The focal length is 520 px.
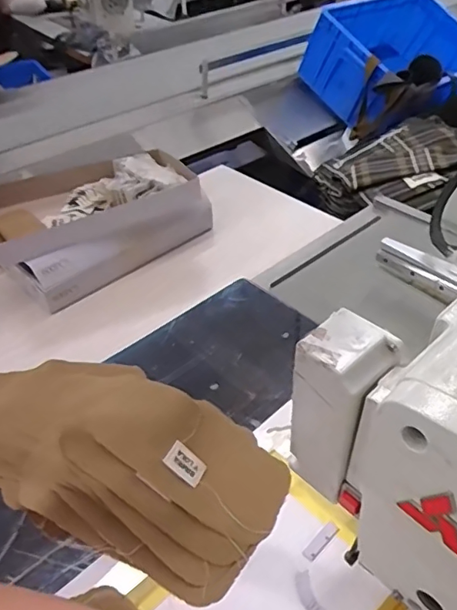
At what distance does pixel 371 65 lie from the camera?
1380mm

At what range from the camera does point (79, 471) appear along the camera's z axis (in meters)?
0.455

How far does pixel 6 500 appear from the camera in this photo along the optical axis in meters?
0.477

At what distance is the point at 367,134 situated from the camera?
4.611 ft

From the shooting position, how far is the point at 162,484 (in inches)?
18.36

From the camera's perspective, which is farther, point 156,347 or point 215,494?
point 156,347

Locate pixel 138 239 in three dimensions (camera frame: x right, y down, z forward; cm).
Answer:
(-13.3, -9.7, 76.7)

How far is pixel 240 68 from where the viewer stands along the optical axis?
1510 millimetres

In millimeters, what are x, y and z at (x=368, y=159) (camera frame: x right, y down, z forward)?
(279, -290, 1049)

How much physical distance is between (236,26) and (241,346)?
1844 mm

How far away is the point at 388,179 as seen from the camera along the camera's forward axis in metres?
0.993

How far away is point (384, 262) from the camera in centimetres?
69.2

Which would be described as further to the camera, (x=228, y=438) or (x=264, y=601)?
(x=228, y=438)

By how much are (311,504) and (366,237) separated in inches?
19.01

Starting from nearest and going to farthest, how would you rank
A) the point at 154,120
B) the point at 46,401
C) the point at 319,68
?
the point at 46,401
the point at 154,120
the point at 319,68

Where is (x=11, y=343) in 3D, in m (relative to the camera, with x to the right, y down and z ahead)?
(-0.285, 0.051, 0.677)

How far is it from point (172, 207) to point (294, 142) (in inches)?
31.67

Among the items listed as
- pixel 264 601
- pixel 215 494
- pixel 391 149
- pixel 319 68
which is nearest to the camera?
pixel 264 601

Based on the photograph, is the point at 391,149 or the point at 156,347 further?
the point at 391,149

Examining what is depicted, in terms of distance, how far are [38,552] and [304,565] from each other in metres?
0.230

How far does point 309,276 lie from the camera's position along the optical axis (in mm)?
781

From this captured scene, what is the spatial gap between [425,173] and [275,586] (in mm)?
803

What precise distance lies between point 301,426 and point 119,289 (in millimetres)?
468
